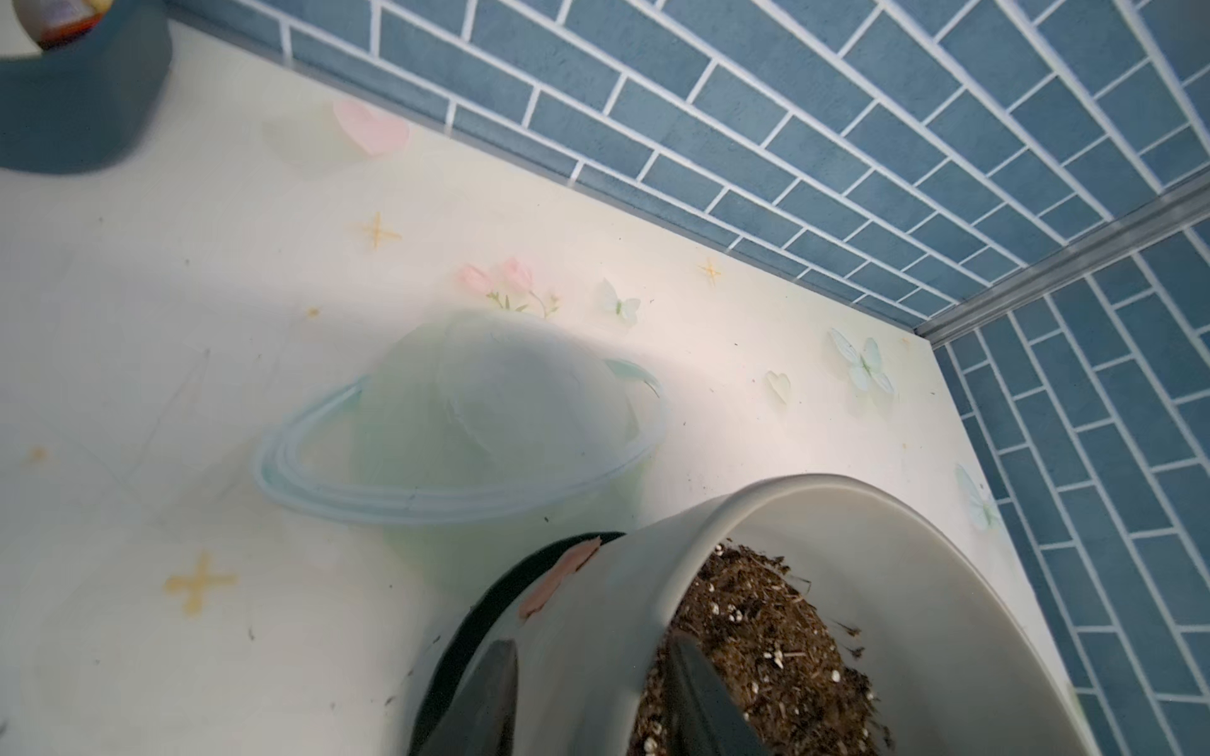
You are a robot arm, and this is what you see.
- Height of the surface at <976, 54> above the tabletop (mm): 229
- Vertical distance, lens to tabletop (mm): 258
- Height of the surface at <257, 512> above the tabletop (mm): 0
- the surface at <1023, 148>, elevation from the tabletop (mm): 210
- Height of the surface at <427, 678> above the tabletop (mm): 0
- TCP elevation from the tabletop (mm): 162
